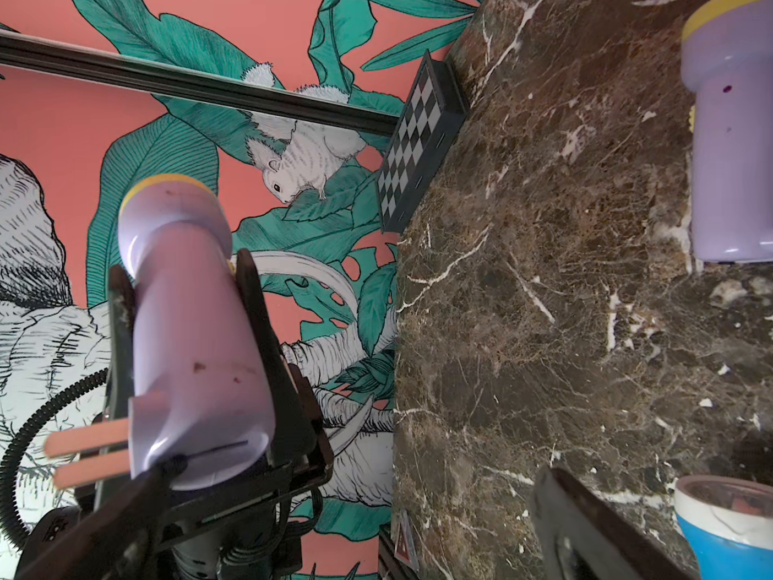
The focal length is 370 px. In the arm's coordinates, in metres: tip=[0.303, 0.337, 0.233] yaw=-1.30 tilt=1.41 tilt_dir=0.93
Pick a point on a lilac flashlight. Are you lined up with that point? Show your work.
Lilac flashlight: at (749, 33)
Spot straight below the gripper: right of the image
Gap right in the image: about 0.041 m (measured in the arm's xy plane; from this camera angle, the point appears left of the landing spot)
Gap up in the image: about 0.175 m
Image right, in the arm's axes = (cos(yaw), sin(yaw)) = (cos(-1.30), sin(-1.30)) = (0.267, -0.964)
Image up, in the arm's axes = (-sin(yaw), cos(yaw)) = (0.964, 0.267)
Move = gap right * image right + gap up * image up = 0.041 * (0.267, -0.964) + 0.175 * (0.964, 0.267) = (0.180, 0.007) m
Goal = tip + move = (0.303, 0.337) + (0.180, 0.007) = (0.483, 0.344) m
Length of the move = sqrt(0.180^2 + 0.007^2) = 0.180 m
Lined up (within 0.02 m)? 0.180 >= 0.02, so no
